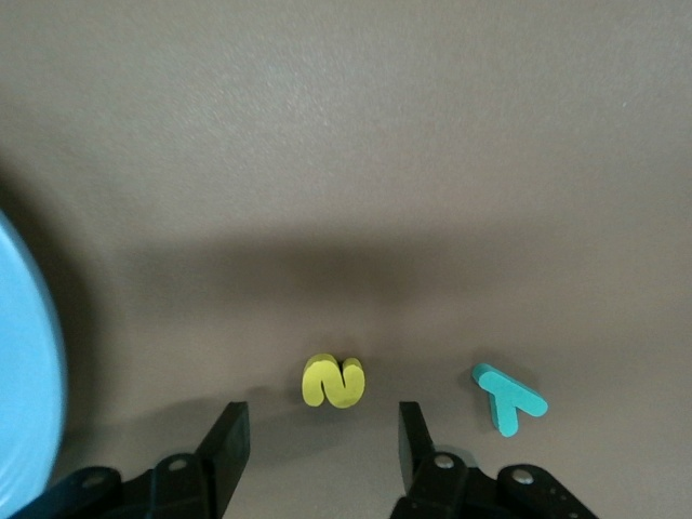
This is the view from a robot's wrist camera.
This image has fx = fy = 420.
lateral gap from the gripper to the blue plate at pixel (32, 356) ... left by 95 millimetres
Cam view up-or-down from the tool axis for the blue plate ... up
